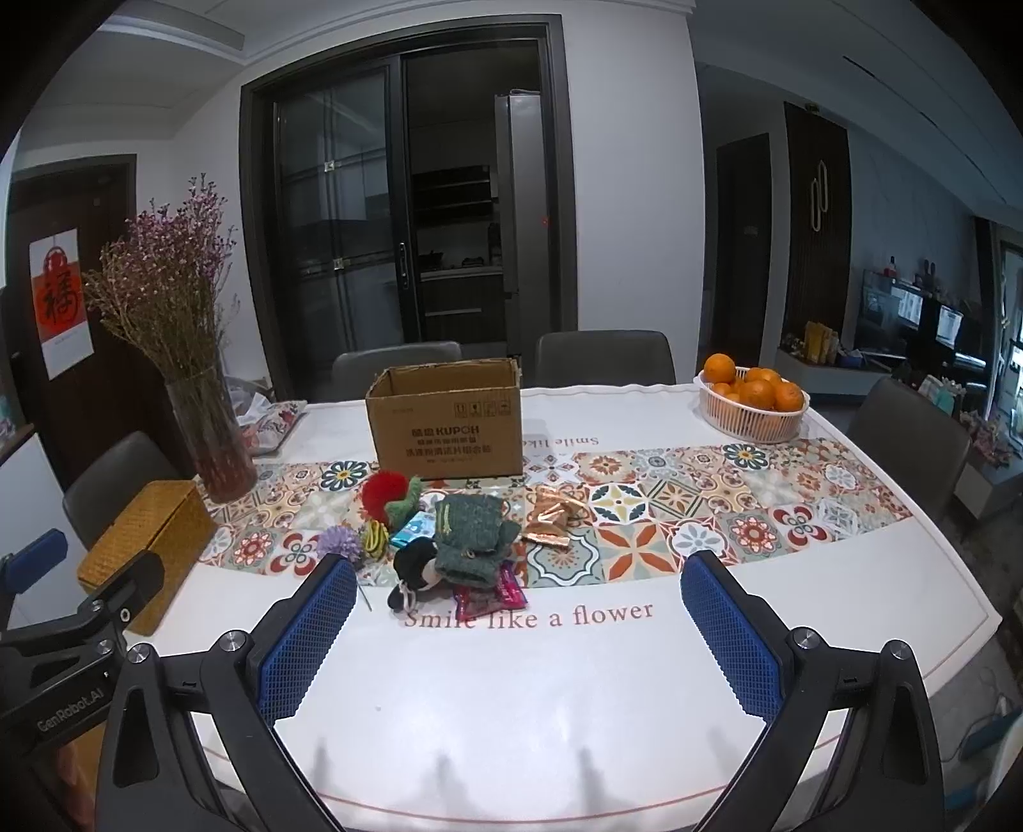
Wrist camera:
Operator: If the cardboard box at (438, 420) had to go to where the woven basket at (754, 425) is, what would the move be in the camera's left/right, up/down and forward/back directions? A rough figure will do.
Robot: 564 mm to the right, 2 mm down, 84 mm forward
Operator: quick one: does the woven basket at (754, 425) move right or left to get to the red pompom at (385, 486)?
Robot: left
Operator: In the robot's view, is the cardboard box at (438, 420) narrower than 100 mm? Answer yes or no.
Robot: no
